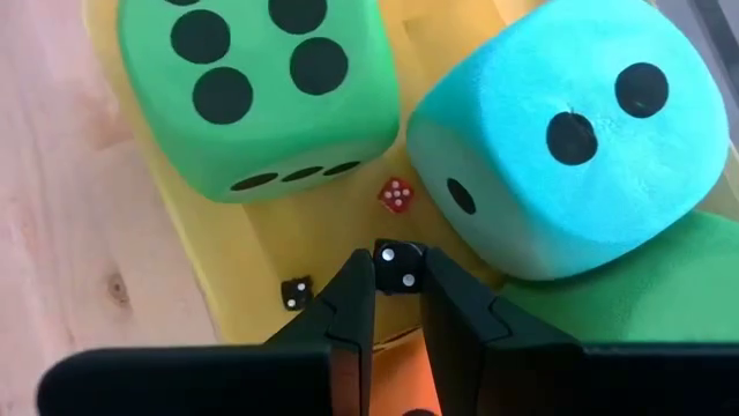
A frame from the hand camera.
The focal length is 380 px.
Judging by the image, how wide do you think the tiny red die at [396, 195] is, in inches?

roughly 0.6 in

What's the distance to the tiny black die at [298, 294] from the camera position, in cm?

It's roughly 18.1 cm from the lens.

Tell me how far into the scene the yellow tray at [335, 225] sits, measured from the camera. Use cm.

Estimated at 18.8 cm.

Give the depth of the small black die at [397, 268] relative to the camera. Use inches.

It's roughly 4.0 in from the lens.

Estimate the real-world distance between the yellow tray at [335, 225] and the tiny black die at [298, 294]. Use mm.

I get 37 mm.

